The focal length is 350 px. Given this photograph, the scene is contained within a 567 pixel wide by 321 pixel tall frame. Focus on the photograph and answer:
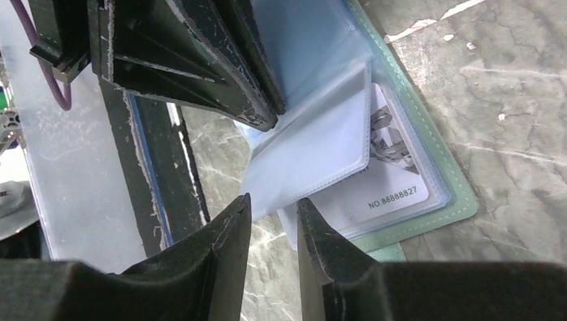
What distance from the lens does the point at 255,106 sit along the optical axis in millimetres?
172

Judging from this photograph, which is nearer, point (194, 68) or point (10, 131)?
point (194, 68)

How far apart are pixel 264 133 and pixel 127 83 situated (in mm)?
77

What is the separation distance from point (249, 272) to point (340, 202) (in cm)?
10.8

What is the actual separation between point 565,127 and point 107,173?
0.392m

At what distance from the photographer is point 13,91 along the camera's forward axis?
61.0cm

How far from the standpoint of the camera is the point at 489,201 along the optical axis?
0.447ft

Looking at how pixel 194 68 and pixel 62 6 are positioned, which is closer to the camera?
pixel 62 6

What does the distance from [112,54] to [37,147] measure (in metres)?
0.532

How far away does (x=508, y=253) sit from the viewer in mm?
135

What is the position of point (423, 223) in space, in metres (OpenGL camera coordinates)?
(0.062, -0.028, -0.156)

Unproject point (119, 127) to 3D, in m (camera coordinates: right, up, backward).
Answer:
(-0.158, 0.032, -0.339)

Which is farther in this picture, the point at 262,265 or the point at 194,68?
the point at 262,265

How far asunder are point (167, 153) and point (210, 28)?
0.585ft

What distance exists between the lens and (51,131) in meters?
0.498

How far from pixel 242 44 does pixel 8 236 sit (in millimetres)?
1030

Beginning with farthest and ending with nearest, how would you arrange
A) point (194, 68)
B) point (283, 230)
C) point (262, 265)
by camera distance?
1. point (262, 265)
2. point (283, 230)
3. point (194, 68)

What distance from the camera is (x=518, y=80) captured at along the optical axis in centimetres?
12.3

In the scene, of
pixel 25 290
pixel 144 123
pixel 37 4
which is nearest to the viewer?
pixel 25 290

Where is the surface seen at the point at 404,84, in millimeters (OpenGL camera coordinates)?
(52, 32, -150)

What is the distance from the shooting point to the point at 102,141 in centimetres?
37.5

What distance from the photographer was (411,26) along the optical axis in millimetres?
144

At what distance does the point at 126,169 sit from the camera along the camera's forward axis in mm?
346
